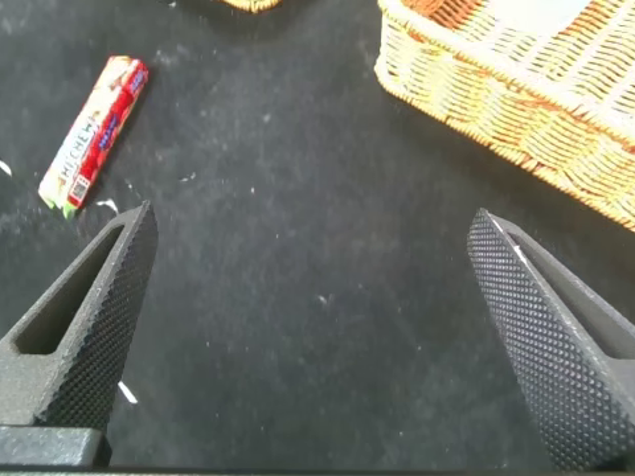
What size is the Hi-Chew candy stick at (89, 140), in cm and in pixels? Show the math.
Real span ≈ 13.1 cm
Edges: (53, 207), (134, 60)
Span in pixels = √((134 − 53)² + (207 − 60)²) = 168 px
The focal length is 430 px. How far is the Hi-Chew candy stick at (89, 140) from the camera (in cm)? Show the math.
Distance from the camera = focal length × real span ÷ span in pixels = 430 × 13.1 ÷ 168 = 33.5 cm
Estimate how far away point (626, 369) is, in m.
0.080
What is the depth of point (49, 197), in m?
0.313
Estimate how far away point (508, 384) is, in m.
0.227
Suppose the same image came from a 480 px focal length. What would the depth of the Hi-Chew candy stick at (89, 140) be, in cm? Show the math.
Distance from the camera = focal length × real span ÷ span in pixels = 480 × 13.1 ÷ 168 = 37.4 cm
